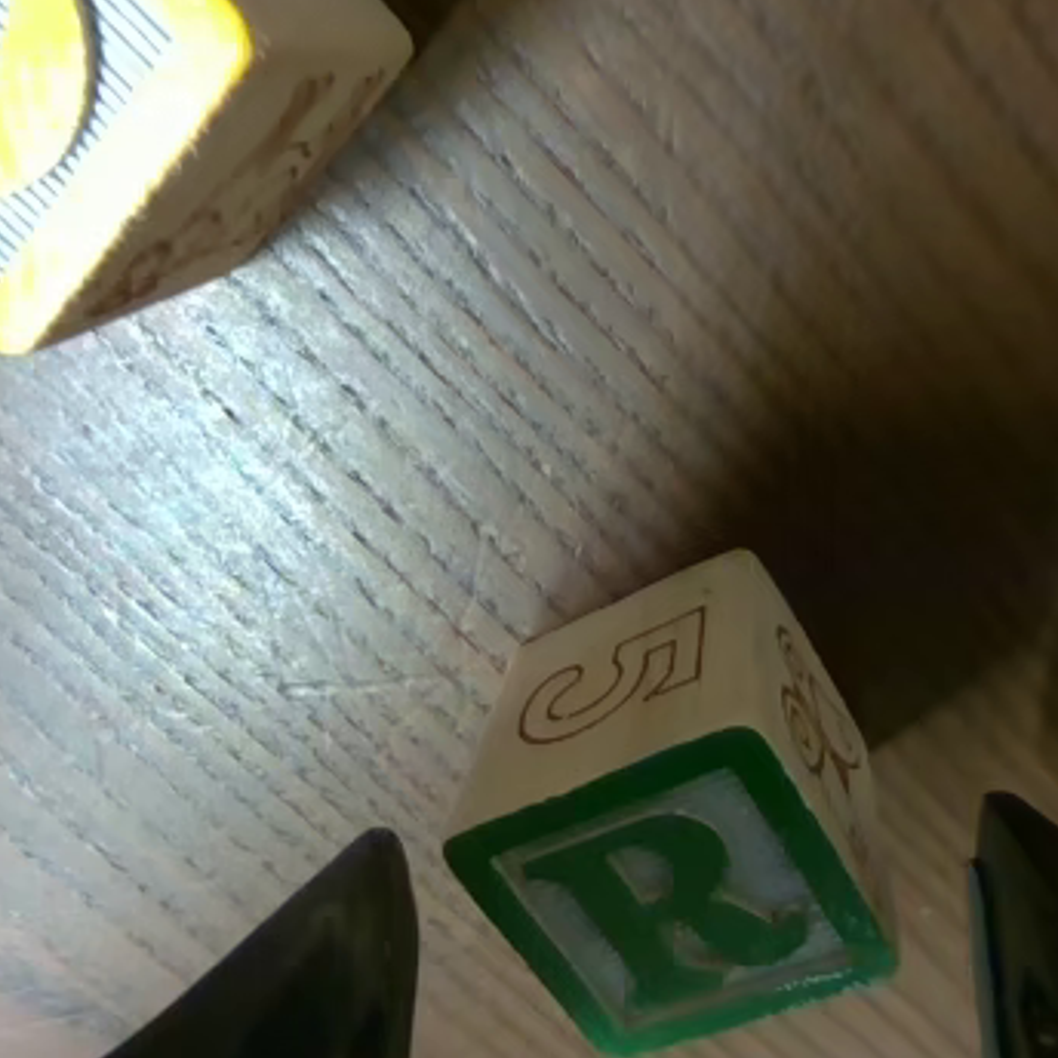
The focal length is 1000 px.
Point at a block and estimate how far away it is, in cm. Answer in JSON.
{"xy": [662, 847], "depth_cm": 8.2}
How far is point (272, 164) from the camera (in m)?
0.075
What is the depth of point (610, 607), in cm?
10.5
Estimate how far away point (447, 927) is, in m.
0.129
